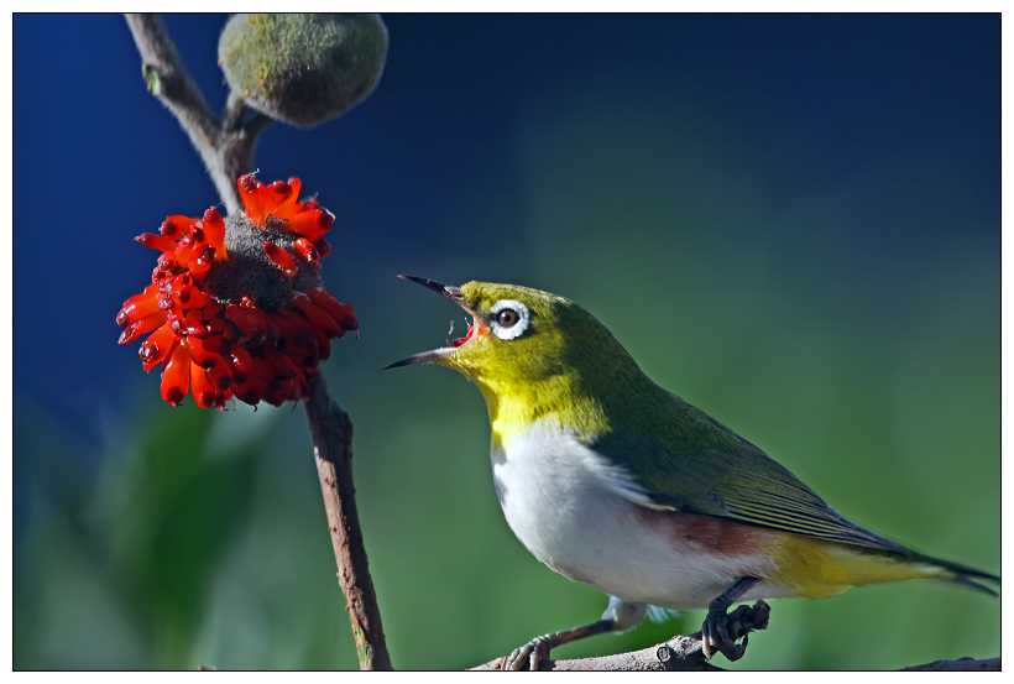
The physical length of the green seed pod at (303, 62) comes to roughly 1.0 inches.
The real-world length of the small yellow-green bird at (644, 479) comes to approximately 4.2 inches.
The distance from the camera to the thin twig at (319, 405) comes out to 8.0 inches.
